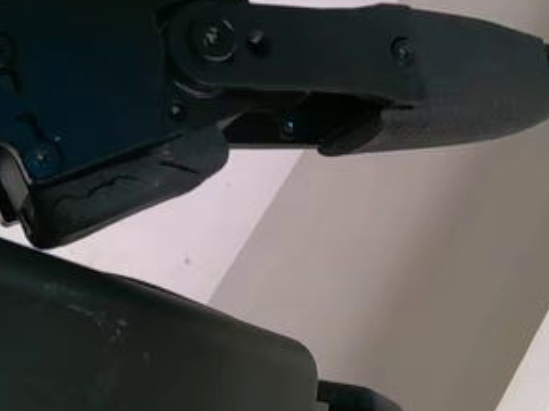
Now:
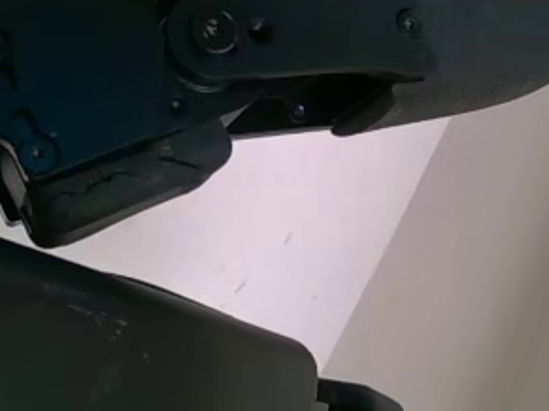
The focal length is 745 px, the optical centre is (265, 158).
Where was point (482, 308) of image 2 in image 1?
[390, 211]
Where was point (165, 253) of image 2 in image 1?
hidden
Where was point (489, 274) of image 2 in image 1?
[400, 180]
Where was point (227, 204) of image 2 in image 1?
hidden
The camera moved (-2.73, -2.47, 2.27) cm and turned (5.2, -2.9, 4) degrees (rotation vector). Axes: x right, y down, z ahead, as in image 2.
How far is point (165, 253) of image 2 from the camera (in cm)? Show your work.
Match in image 1: hidden, so can't triangulate
Depth ≈ 35.2 cm
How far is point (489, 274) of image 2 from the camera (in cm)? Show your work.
Match in image 1: (400, 180)
Lens distortion: small
Corrected for the turn = (400, 180) rotated by (-5.2, 2.9, -4) degrees = (444, 238)
Shift in x = 444 − 489 = -45 px
Pixels from centre = 444 − 265 = 179 px
Depth = (focal length × move right − pixels from centre × move ahead) / shift = (745 × (-2.73) − 179 × 2.27) / (-45) = (-2033.85 − 406.33) / (-45) = -2440.18 / (-45) = 54.2 cm
